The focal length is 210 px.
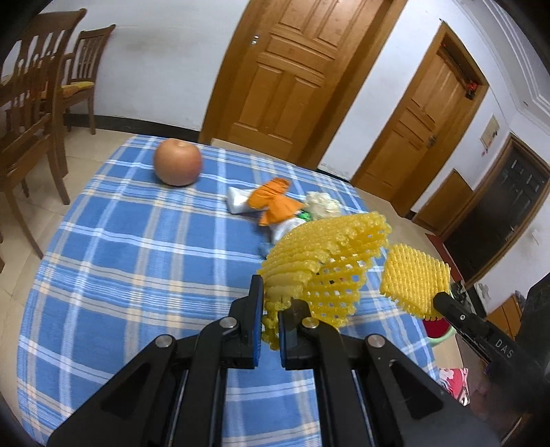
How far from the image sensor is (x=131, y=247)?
0.193 m

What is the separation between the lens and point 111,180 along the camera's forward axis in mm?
242

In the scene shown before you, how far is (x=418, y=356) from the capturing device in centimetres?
21.9

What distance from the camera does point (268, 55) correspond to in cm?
121.7

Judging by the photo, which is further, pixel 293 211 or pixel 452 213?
pixel 452 213

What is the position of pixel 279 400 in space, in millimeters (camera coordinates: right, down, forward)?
(6, 154, 143)

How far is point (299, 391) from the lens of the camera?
15.4cm

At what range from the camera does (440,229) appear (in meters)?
2.369

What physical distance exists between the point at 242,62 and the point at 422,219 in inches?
104.80

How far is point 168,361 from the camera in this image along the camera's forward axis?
53 millimetres

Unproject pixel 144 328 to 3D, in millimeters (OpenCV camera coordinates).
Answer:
(-112, 89, 146)

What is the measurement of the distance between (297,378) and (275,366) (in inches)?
1.02

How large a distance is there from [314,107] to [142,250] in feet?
5.748

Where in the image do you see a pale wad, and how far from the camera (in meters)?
(323, 203), 0.318 meters

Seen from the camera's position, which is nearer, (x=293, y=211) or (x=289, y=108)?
(x=293, y=211)

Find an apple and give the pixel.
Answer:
(178, 161)

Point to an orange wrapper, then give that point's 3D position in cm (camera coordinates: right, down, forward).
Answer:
[273, 201], at (0.2, -3.3, 26.1)

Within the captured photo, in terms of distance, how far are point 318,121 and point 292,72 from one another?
0.488m

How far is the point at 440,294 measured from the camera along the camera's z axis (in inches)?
5.78

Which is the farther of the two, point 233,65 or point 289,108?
point 289,108
